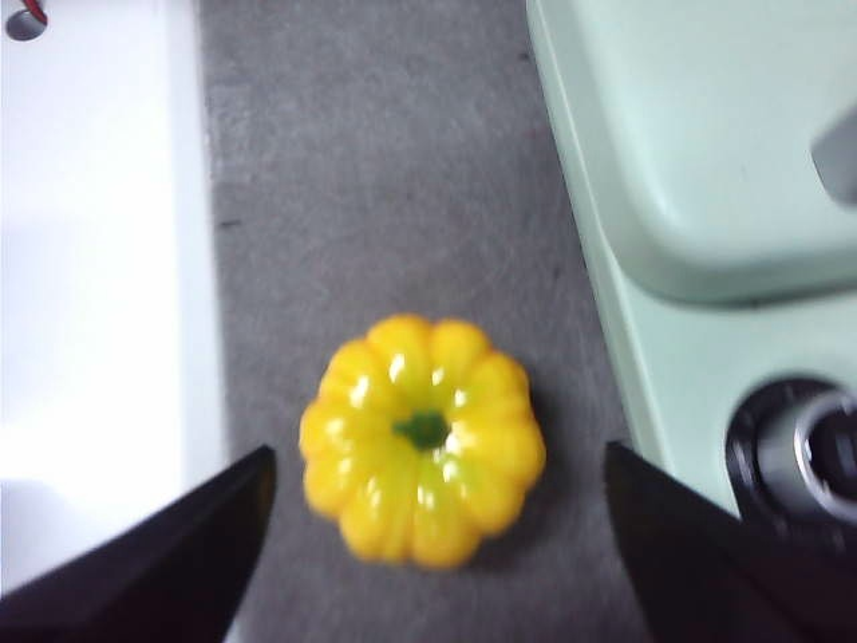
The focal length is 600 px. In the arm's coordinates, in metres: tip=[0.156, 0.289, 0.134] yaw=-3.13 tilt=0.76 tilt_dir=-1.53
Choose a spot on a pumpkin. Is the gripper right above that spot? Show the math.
Pumpkin: pixel (422, 434)
Going straight down, the gripper lands at: (445, 496)
Gap right in the image ≈ -0.008 m
Gap up in the image ≈ 0.019 m
Image right, in the arm's axes = (cos(yaw), sin(yaw)) = (cos(-3.13), sin(-3.13)) = (-1.000, -0.012)
Image up, in the arm's axes = (-sin(yaw), cos(yaw)) = (0.012, -1.000)
Move = gap right · image right + gap up · image up = -0.008 · (-1.000, -0.012) + 0.019 · (0.012, -1.000) = (0.008, -0.019) m
New position = tip + move = (0.156, 0.289) + (0.008, -0.019) = (0.164, 0.270) m
Distance to move = √(0.008² + (-0.019)²) = 0.021 m
Lined up (within 0.02 m)? 0.021 ≥ 0.02, so no
